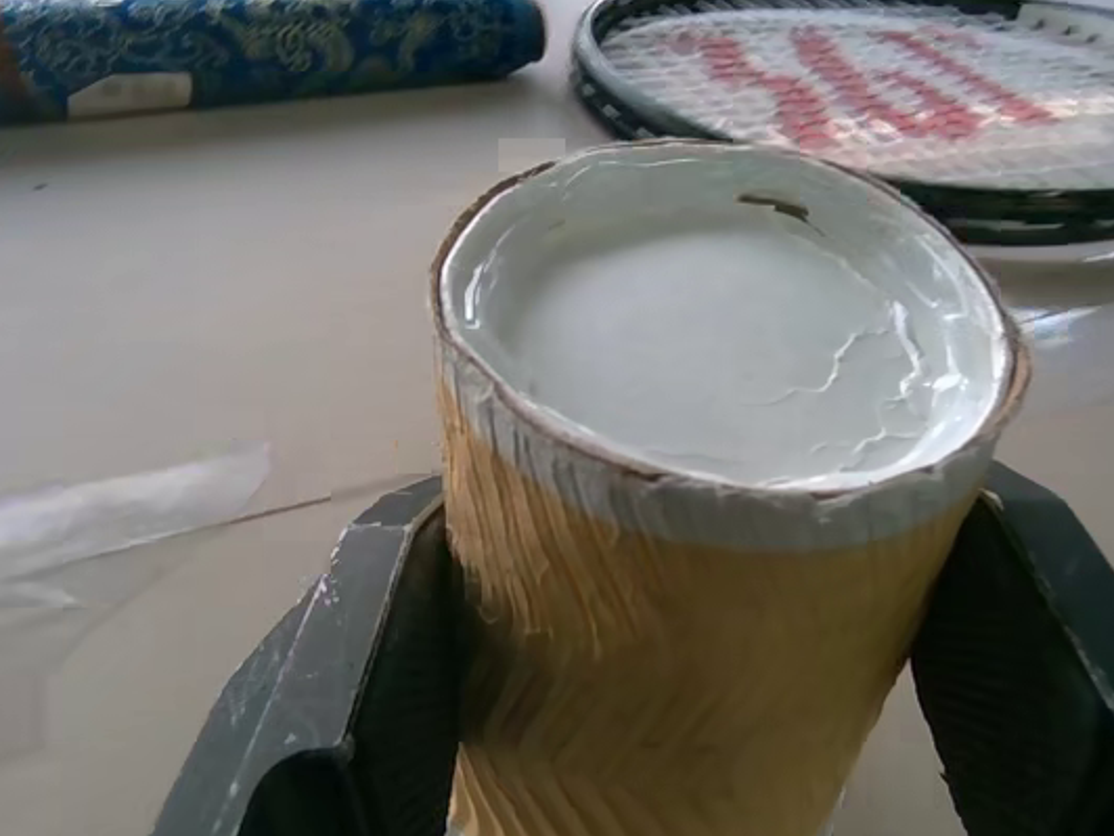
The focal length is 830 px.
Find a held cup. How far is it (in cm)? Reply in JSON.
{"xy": [715, 543], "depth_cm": 6.1}
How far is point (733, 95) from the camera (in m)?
0.325
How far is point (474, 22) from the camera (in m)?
0.326
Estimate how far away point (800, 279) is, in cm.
8.9
